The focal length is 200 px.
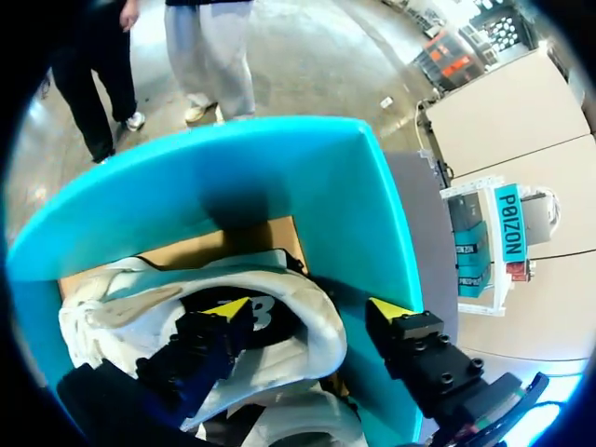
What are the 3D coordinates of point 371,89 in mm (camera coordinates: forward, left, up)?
(1477, -577, 1339)

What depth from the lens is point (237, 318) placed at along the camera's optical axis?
0.085 meters

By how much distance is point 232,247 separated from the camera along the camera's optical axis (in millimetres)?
179

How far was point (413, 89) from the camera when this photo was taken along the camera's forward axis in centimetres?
186.2

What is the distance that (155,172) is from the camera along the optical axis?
5.6 centimetres

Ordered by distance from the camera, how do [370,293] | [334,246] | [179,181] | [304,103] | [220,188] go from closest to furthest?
[179,181], [220,188], [370,293], [334,246], [304,103]

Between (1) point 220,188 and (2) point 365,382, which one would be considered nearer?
(1) point 220,188

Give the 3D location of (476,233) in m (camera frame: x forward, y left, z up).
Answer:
(0.898, -1.025, -0.027)

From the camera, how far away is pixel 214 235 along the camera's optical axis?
17.3cm

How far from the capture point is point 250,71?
104.4 cm

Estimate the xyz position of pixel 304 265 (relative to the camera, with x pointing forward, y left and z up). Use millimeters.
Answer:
(206, 6, -39)

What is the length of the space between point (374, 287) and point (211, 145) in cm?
11.0

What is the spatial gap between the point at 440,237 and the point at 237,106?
3.014ft

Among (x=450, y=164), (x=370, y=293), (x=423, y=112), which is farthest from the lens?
(x=423, y=112)

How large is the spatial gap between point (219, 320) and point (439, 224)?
0.381m

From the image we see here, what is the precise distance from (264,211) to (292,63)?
67.06 inches

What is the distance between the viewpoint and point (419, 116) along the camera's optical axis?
5.616 ft

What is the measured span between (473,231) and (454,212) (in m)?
0.172

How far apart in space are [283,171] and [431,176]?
35.3 centimetres

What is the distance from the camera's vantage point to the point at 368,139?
8.3 cm

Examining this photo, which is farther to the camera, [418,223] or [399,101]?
[399,101]

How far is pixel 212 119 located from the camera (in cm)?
90.9
